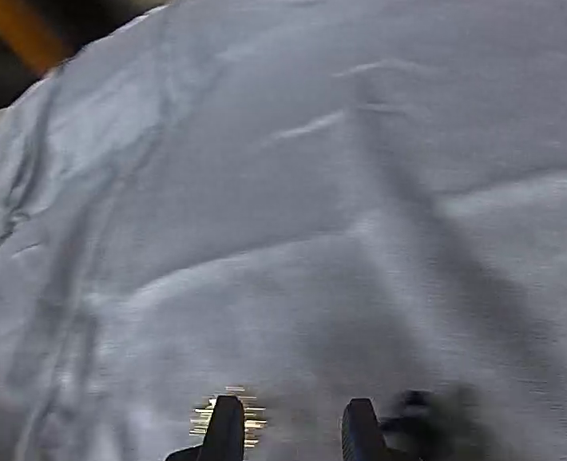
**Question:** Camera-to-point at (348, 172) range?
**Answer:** ~0.305 meters

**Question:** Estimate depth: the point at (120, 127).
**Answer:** ~0.596 meters

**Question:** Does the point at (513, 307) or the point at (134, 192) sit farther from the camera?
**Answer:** the point at (134, 192)

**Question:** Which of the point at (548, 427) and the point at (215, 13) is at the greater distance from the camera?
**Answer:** the point at (215, 13)

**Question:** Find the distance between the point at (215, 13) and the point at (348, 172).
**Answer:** ~0.406 meters

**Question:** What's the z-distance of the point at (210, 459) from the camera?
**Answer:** ~0.092 meters

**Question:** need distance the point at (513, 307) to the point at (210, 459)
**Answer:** ~0.152 meters

